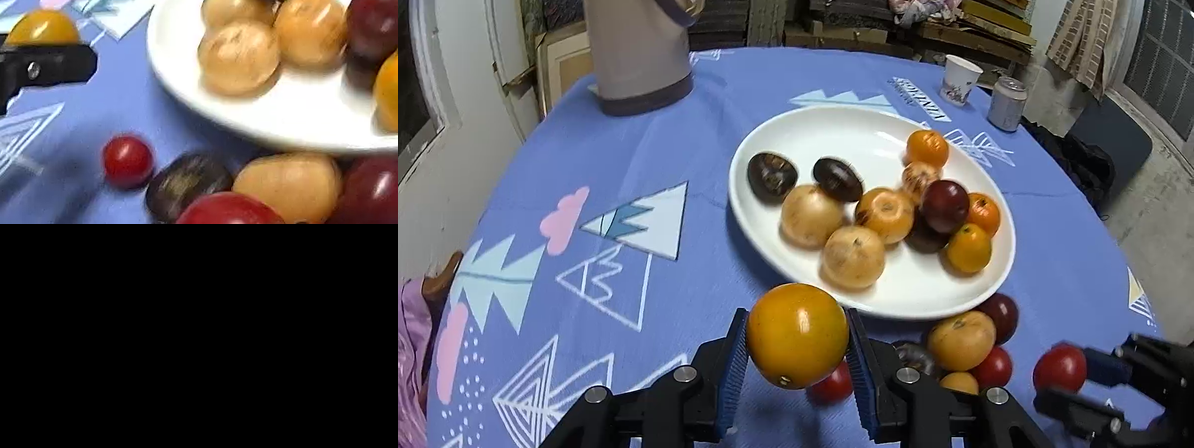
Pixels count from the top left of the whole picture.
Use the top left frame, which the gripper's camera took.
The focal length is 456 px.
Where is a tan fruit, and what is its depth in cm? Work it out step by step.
Position in the image: (290, 186)
Opposite edges: (233, 185), (340, 191)
Size in the image = √((340 - 233)² + (191 - 185)²) = 107 px
Physical size ≈ 4.3 cm
Distance from the camera = focal length · physical size / size in the image = 456 · 4.3 / 107 = 18.3 cm
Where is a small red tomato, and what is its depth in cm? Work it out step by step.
Position in the image: (126, 161)
Opposite edges: (127, 132), (127, 191)
Size in the image = 191 - 132 = 59 px
Physical size ≈ 3.0 cm
Distance from the camera = focal length · physical size / size in the image = 456 · 3.0 / 59 = 23.2 cm
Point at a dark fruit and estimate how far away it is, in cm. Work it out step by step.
Position in the image: (186, 179)
Opposite edges: (147, 209), (220, 161)
Size in the image = √((220 - 147)² + (209 - 161)²) = 87 px
Physical size ≈ 4.0 cm
Distance from the camera = focal length · physical size / size in the image = 456 · 4.0 / 87 = 21.0 cm
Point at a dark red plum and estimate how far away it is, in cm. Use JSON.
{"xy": [387, 202], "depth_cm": 16.2}
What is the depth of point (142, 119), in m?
0.272
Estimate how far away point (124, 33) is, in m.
0.350
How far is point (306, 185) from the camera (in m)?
0.170
